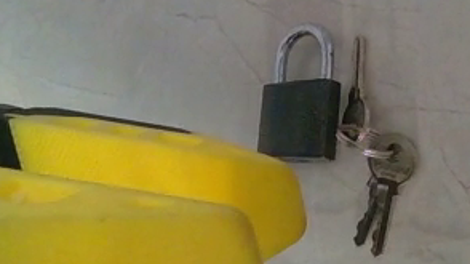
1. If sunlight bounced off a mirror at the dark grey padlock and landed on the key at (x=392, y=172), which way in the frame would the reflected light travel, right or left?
right
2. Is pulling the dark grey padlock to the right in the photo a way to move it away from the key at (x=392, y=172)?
no
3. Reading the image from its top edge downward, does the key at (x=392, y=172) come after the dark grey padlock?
yes
